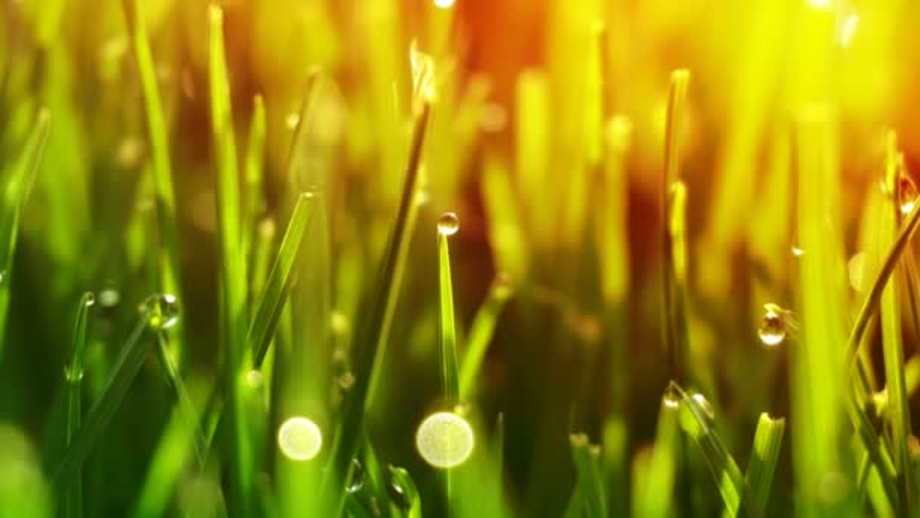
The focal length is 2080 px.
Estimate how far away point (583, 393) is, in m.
0.249
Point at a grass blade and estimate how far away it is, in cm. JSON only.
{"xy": [380, 308], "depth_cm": 20.0}
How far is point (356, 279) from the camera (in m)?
0.265
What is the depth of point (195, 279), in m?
0.285
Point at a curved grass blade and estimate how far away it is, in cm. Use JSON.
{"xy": [230, 264], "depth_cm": 21.8}
